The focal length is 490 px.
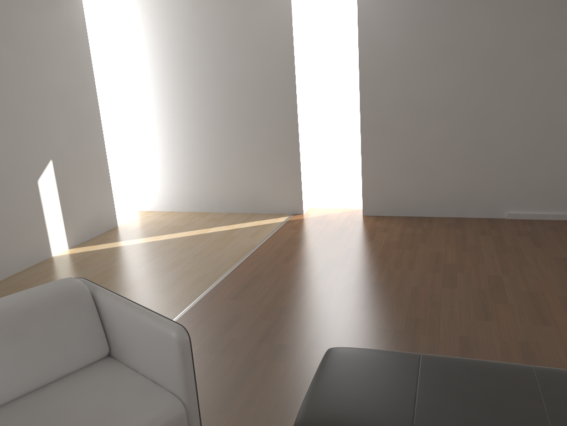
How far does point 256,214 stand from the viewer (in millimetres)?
5960

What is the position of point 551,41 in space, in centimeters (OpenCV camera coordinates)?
(250, -160, 458)

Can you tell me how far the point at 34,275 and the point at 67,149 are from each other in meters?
1.37

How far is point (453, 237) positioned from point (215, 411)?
3.07 m

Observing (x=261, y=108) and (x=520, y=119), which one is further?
(x=261, y=108)

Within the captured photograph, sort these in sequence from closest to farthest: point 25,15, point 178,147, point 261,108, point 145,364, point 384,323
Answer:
point 145,364 < point 384,323 < point 25,15 < point 261,108 < point 178,147

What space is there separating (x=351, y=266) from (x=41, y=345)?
2.60 meters

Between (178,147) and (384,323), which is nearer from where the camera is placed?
(384,323)

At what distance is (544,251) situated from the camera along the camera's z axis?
4.14 m

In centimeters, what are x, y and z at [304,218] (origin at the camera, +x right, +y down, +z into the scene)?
(24, 7, 562)

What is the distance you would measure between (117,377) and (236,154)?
4.08 meters

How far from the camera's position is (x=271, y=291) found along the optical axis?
371cm

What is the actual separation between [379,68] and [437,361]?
12.3 ft

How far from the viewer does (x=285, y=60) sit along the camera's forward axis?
541 cm

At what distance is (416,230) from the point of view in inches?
194

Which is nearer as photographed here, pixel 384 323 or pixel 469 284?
pixel 384 323

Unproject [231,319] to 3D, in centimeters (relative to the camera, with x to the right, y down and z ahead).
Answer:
(-35, 72, 331)

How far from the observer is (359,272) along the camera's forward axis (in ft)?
13.0

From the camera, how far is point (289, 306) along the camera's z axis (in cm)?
344

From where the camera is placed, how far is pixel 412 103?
16.8ft

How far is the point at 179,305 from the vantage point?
11.7ft

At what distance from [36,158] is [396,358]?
3992 millimetres

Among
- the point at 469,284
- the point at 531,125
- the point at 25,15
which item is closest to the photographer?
the point at 469,284
